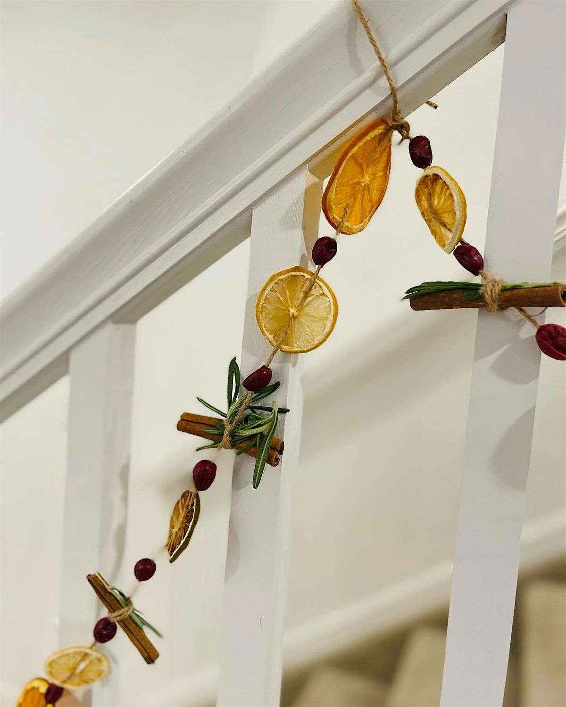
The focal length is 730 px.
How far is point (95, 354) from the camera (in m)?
0.563
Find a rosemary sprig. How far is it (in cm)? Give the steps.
Pixel: (249, 420)
Opposite edges: (232, 359), (256, 488)
Span in the image = sqrt((256 - 232)**2 + (488 - 359)**2) = 131 px
Actual span ~ 8.9 cm
Depth = focal length * actual span / span in the image = 730 * 8.9 / 131 = 49.6 cm
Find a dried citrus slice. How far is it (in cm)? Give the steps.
Pixel: (359, 177)
Opposite edges: (342, 233), (383, 119)
Span in the image = sqrt((383 - 342)**2 + (233 - 119)**2) = 121 px
Actual span ~ 8.0 cm
Depth = focal length * actual span / span in the image = 730 * 8.0 / 121 = 48.3 cm
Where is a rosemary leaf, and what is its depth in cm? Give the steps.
Pixel: (264, 449)
Opposite edges: (254, 488), (277, 404)
Span in the image = sqrt((277 - 254)**2 + (488 - 404)**2) = 87 px
Actual span ~ 5.7 cm
Depth = focal length * actual span / span in the image = 730 * 5.7 / 87 = 47.8 cm
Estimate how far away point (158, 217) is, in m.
0.527
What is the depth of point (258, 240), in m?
0.510
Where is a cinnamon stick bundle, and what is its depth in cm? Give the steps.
Pixel: (209, 422)
Opposite edges: (179, 419), (280, 455)
Span in the image = sqrt((280 - 179)**2 + (455 - 419)**2) = 107 px
Actual span ~ 7.5 cm
Depth = focal length * actual span / span in the image = 730 * 7.5 / 107 = 51.2 cm
